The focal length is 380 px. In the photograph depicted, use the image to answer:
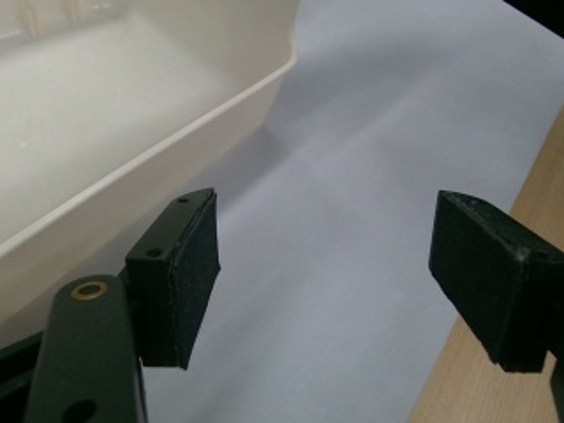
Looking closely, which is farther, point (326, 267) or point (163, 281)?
point (326, 267)

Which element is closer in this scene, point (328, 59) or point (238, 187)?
point (238, 187)

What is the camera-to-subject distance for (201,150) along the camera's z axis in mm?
167

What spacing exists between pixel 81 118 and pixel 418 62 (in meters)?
0.255

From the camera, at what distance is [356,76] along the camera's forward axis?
10.84 inches

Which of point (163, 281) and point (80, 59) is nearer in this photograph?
point (163, 281)

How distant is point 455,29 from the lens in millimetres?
363

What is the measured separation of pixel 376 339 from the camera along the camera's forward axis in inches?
6.74

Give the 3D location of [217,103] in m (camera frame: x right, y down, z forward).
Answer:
(-0.038, -0.063, 0.223)

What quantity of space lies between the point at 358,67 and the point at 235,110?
157mm

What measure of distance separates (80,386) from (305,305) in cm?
12.7

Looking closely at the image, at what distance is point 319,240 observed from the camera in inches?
7.51

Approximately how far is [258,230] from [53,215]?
0.093 metres

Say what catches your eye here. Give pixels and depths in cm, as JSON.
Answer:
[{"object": "tray wall", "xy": [133, 166], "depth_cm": 12.5}]

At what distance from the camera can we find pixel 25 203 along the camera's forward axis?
161 mm

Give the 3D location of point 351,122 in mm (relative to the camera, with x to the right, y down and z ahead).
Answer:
(45, -58, 246)

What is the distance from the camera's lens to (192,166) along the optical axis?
176 millimetres

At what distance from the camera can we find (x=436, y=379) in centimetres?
17.1
